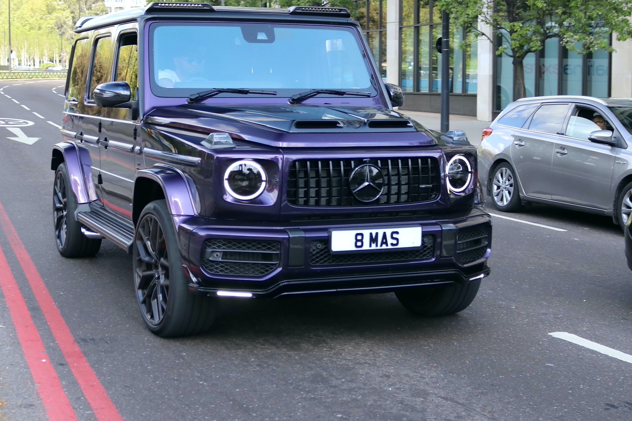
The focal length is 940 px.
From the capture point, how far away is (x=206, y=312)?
557 cm

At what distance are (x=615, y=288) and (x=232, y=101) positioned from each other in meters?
3.39

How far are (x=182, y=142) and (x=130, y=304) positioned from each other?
1.63m

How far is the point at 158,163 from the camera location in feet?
19.2

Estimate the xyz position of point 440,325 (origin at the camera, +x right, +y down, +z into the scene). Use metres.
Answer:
(0.80, 0.74, 6.09)

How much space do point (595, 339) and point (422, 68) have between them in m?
29.9

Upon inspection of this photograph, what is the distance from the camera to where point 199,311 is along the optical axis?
5.54m

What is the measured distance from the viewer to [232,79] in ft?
21.2

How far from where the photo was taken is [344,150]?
521cm

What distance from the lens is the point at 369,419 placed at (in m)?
4.38

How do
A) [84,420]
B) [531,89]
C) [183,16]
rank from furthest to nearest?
[531,89]
[183,16]
[84,420]

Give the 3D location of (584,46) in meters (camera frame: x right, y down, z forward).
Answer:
(5.67, -3.47, 19.73)

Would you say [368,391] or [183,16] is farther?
[183,16]

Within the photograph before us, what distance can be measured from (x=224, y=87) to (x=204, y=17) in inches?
23.4

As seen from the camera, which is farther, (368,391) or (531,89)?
(531,89)

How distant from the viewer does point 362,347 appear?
5.60 meters

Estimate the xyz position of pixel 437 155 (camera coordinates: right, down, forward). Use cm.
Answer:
(71, -32, 542)

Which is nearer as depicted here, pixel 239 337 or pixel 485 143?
pixel 239 337

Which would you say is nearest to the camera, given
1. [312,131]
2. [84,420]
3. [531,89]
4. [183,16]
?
[84,420]

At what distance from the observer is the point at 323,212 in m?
5.21

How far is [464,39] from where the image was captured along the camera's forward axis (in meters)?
30.9

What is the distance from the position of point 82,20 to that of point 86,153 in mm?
1513

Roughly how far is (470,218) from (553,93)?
22.3 m
